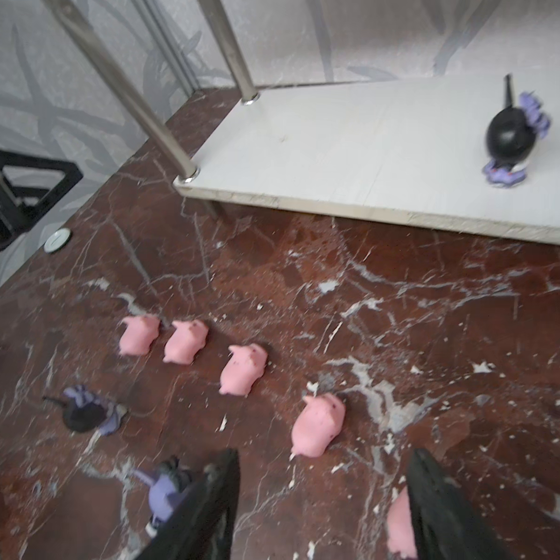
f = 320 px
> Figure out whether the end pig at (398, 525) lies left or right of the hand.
right
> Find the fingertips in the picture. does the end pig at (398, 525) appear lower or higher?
lower
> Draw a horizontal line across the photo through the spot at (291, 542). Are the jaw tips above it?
yes
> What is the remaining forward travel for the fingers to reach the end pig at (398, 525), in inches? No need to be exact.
2 in
